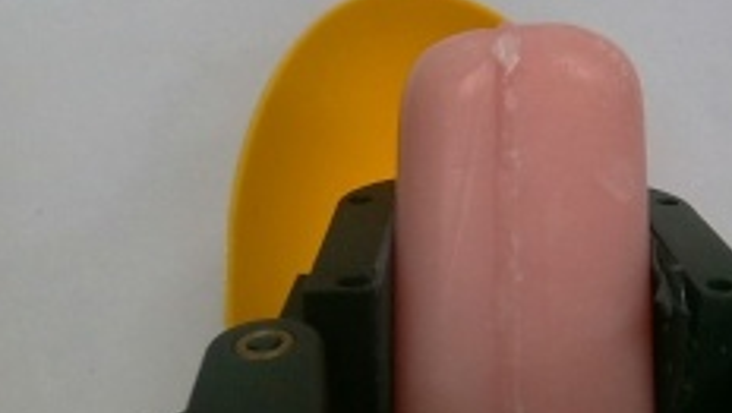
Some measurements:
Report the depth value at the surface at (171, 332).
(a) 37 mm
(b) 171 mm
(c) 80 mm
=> b
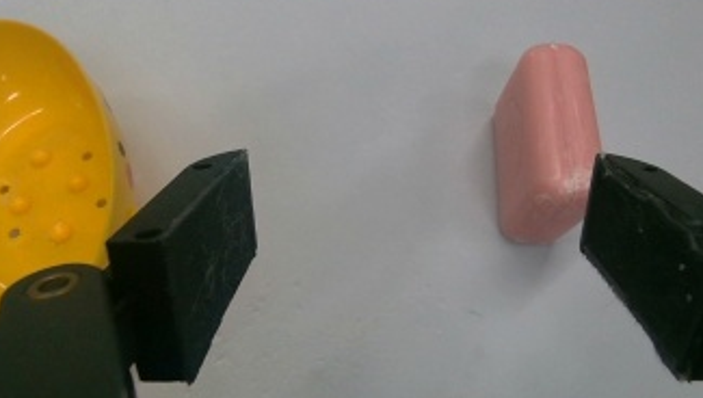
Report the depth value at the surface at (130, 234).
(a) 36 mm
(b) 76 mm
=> b
